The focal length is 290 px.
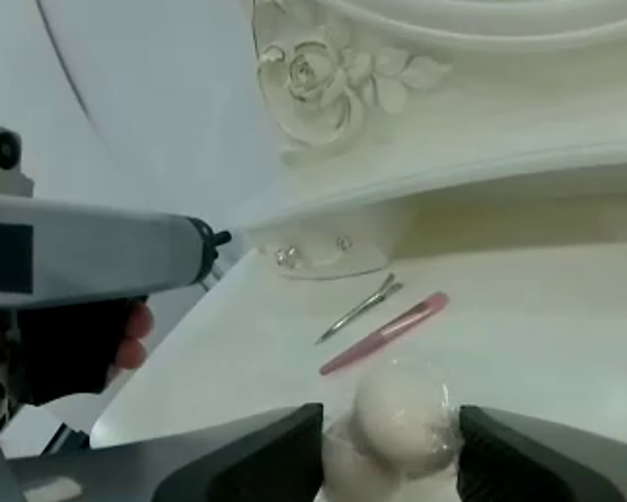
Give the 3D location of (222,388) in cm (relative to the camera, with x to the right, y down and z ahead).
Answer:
(-8.6, 12.1, 25.6)

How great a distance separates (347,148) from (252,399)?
0.275 m

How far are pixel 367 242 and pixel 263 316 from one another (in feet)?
0.454

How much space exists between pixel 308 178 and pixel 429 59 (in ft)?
0.561

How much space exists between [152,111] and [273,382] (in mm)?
593

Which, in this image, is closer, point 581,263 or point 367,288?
point 581,263

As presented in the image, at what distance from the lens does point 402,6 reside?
20.1 centimetres

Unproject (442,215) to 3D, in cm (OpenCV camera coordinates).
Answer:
(13.5, -4.0, 29.0)

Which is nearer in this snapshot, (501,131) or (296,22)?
(501,131)

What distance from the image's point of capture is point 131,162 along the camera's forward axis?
759 millimetres

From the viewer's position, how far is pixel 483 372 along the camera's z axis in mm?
137

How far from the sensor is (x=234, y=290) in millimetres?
407

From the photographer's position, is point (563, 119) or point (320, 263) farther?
point (320, 263)

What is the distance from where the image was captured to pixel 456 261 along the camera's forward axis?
8.86 inches

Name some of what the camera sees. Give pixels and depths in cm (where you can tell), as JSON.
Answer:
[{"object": "silver clip", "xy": [368, 304], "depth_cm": 23.8}, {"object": "bagged puff", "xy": [400, 421]}]

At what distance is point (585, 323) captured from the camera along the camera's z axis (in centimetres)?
11.9

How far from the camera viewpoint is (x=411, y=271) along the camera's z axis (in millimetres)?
247

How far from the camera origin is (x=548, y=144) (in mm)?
130
